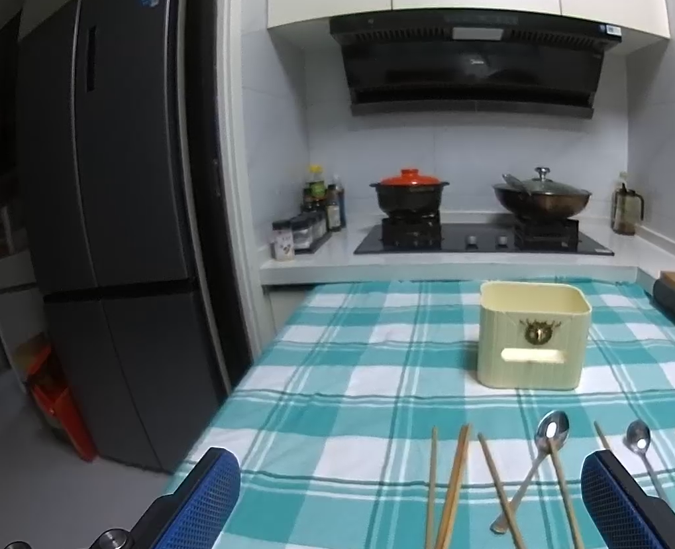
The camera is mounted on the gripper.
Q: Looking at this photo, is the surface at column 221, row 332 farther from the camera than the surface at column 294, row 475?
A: yes
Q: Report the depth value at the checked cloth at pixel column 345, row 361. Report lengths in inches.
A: 26.3 inches
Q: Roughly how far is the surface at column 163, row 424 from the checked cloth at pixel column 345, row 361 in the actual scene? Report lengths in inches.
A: 38.6 inches
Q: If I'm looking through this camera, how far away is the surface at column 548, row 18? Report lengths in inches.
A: 35.8 inches
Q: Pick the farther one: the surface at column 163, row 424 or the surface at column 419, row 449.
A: the surface at column 163, row 424
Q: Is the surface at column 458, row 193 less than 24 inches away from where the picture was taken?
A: no
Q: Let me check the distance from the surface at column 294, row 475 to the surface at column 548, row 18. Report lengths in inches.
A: 50.1 inches
